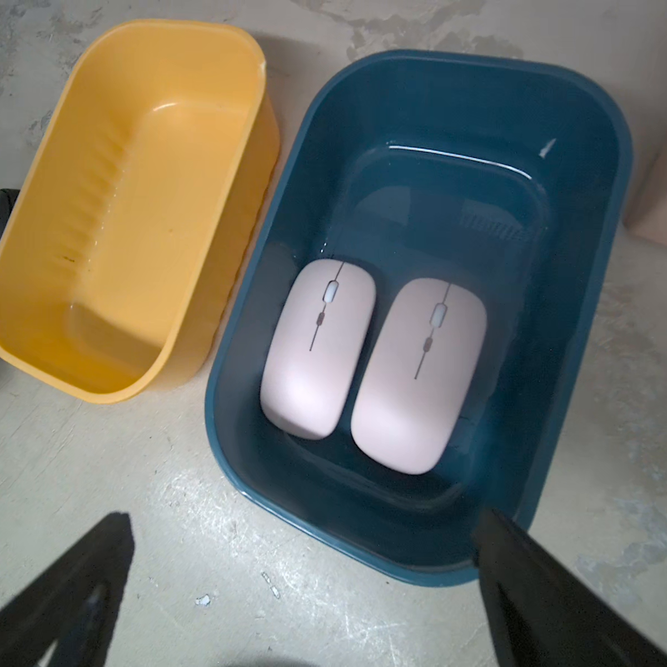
<question>In a selfie-style mirrored version of this photo, is the blue bin @ (455,174) on the left side?</question>
<answer>Yes.</answer>
<question>Pulling the blue bin @ (455,174) to centre it in the picture: is the leading edge its left or right side?</question>
<answer>Left.</answer>
